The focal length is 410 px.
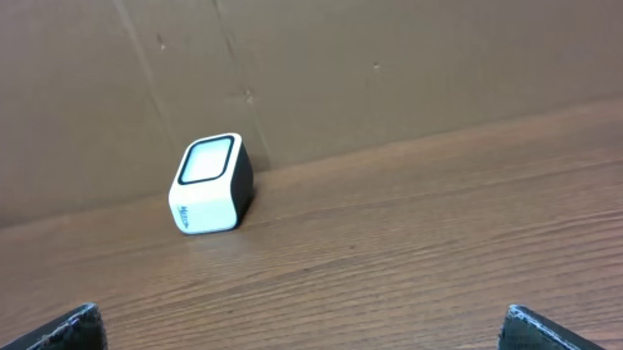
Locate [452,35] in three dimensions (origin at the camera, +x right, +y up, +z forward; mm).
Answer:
(190, 188, 555)

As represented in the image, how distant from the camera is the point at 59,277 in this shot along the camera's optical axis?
0.530 meters

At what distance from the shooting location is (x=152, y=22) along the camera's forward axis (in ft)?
1.914

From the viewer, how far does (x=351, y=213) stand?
48.1 centimetres

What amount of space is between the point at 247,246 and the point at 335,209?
0.114 metres

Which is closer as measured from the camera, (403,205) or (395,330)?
(395,330)

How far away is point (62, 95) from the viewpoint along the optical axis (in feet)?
2.125

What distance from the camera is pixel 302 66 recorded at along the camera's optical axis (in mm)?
591

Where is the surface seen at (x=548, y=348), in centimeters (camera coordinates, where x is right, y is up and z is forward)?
(4.5, -3.3, 7.8)

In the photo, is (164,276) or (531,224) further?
(164,276)

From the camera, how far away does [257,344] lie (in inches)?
13.36

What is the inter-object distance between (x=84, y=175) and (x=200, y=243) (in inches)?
13.41

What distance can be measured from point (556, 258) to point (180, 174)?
1.428ft

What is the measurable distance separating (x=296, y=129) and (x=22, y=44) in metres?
0.447

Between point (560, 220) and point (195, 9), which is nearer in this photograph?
point (560, 220)

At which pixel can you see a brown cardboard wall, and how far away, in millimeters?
[316,40], 574 millimeters

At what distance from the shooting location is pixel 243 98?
0.621 m

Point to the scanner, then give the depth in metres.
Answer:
(212, 185), 0.506 metres

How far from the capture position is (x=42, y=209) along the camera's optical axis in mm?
752
